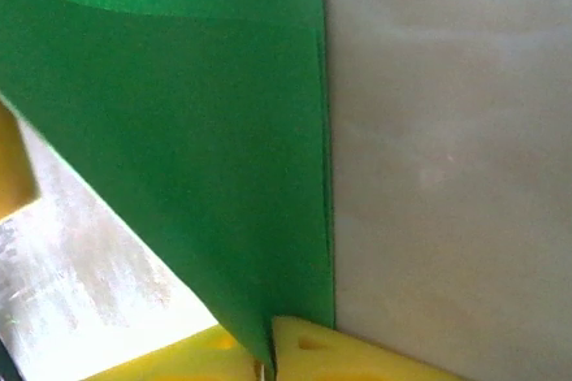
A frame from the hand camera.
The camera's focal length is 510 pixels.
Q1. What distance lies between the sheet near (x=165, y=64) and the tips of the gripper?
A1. 55 mm

